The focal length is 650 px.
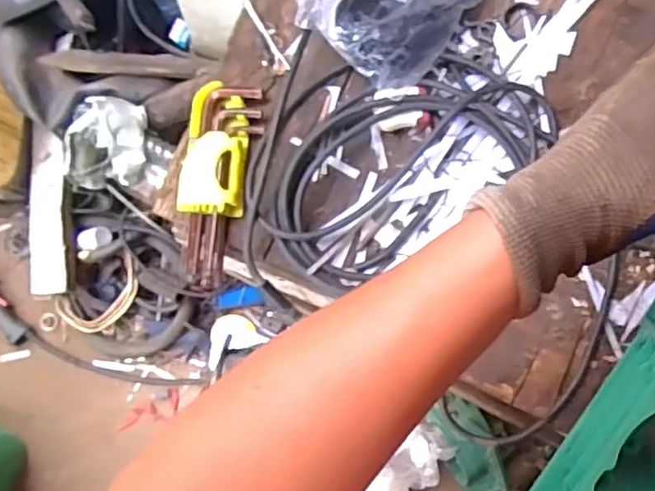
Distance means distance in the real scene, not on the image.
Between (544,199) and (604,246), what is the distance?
31mm

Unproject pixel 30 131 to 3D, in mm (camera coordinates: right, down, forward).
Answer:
(-572, -219, 1402)

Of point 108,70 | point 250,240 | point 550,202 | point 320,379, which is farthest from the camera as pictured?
point 108,70

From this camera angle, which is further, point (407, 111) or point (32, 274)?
point (32, 274)

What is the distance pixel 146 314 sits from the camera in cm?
139.9

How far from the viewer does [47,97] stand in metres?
1.34

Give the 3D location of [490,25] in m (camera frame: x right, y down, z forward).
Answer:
(0.150, -0.198, 0.590)

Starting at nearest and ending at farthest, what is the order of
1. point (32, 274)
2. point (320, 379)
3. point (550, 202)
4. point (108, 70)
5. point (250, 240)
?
point (550, 202), point (320, 379), point (250, 240), point (108, 70), point (32, 274)

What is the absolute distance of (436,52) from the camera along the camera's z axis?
0.57 m

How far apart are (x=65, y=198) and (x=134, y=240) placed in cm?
14.4

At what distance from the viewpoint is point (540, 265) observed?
240mm

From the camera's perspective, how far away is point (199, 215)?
22.50 inches

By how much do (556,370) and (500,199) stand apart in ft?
1.02

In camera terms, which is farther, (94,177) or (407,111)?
(94,177)

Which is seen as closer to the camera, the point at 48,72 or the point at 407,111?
the point at 407,111

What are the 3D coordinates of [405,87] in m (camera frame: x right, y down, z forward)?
(0.069, -0.133, 0.562)

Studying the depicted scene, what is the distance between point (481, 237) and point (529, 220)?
2.6 cm

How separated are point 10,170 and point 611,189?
1.35 m

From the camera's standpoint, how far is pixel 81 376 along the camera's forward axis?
142.4cm

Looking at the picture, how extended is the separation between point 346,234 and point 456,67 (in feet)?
0.58

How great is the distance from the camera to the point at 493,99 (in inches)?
22.20

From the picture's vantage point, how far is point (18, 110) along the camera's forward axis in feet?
4.38

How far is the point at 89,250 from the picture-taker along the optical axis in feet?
4.44
